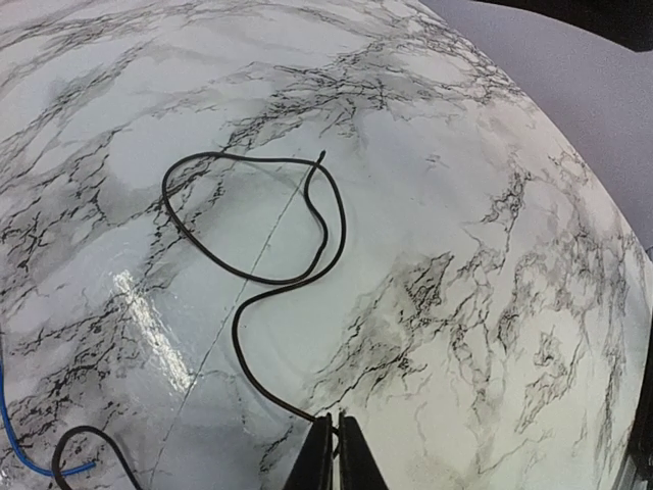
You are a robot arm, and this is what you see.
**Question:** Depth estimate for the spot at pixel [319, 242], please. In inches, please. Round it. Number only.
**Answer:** 6

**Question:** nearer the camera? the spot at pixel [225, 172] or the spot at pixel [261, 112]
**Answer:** spot at pixel [225, 172]

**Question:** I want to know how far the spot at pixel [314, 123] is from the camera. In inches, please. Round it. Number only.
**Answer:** 7

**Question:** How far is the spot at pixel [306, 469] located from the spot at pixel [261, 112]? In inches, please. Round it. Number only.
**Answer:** 7

